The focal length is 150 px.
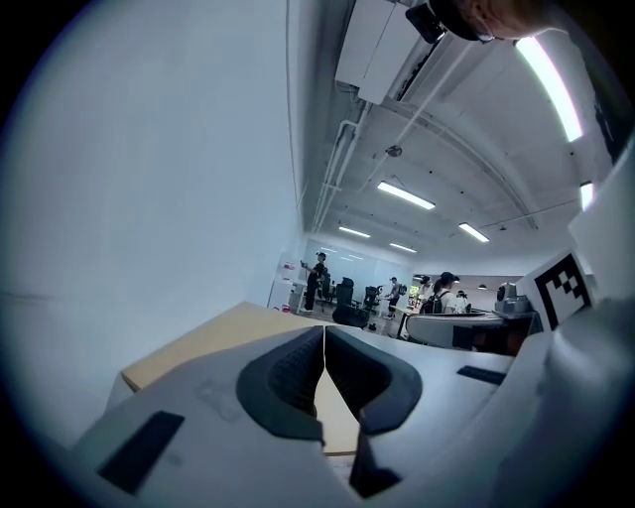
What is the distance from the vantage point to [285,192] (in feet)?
4.818

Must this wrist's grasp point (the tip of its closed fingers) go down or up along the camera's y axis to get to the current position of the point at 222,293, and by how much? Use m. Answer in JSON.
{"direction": "down", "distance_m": 0.162}

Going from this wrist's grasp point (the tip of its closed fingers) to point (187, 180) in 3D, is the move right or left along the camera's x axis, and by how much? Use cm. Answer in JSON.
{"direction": "left", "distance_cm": 37.6}

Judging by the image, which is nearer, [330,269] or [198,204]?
[198,204]

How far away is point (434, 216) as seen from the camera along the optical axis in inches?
148.60

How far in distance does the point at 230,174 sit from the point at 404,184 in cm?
366.8

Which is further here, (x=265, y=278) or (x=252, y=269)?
(x=265, y=278)

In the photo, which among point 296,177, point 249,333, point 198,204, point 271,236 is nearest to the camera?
point 198,204

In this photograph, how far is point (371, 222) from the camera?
186.36 inches

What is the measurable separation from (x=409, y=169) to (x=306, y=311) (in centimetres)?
398.6

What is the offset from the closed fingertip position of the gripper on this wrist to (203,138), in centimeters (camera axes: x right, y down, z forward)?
(-34.0, -38.5, 19.3)

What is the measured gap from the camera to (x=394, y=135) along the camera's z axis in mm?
1918

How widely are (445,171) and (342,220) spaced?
121.50 inches

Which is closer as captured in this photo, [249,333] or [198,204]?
[198,204]

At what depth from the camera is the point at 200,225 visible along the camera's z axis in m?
0.437

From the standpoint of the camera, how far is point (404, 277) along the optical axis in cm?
462.9

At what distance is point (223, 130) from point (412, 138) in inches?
109.24

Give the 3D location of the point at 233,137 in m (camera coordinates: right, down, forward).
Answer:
(-0.317, -0.429, 0.427)

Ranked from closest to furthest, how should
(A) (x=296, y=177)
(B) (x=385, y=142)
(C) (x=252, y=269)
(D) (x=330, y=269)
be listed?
(C) (x=252, y=269)
(A) (x=296, y=177)
(B) (x=385, y=142)
(D) (x=330, y=269)

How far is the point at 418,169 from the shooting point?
2.445m

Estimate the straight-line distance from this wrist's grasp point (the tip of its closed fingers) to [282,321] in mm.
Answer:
930

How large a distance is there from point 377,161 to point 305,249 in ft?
9.993

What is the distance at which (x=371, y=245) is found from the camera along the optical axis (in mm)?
4669

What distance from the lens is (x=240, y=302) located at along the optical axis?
1020 mm

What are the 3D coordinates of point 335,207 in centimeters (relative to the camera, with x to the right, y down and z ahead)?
(53.1, -148.7, 473.7)

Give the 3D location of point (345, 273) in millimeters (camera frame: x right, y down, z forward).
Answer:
(810, 613, 4551)

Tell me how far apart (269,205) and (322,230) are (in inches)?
139.77
